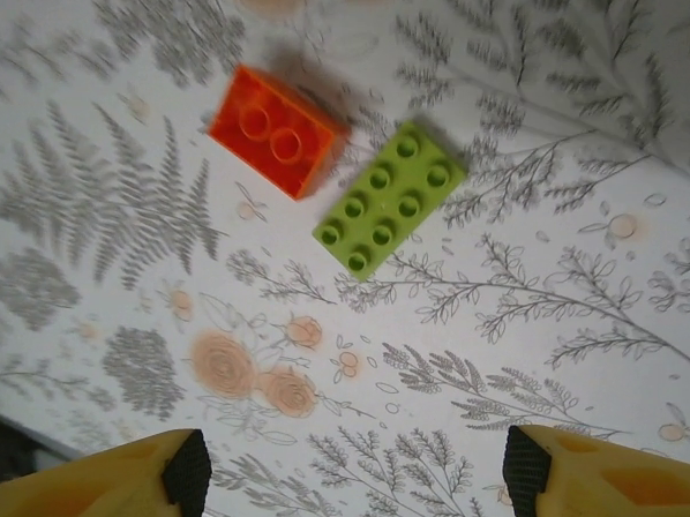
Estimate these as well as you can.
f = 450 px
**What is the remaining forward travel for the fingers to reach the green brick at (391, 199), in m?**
About 0.108 metres.

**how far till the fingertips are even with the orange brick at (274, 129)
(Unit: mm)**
About 115 millimetres along the axis.

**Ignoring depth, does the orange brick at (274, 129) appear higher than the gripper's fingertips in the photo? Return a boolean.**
True.

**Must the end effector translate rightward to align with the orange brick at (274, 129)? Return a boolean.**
false

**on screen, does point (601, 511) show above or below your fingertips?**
Point (601, 511) appears below the fingertips in the photo.

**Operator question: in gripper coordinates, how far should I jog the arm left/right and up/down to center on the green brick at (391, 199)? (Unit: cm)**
It's 1.6 centimetres right and 2.3 centimetres up.

